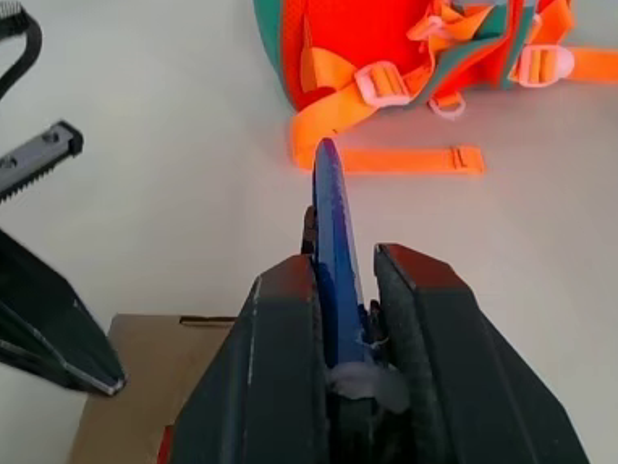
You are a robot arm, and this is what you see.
Find the blue cutter. Give the pixel, then the depth in millimetres. 334,228, 100 mm
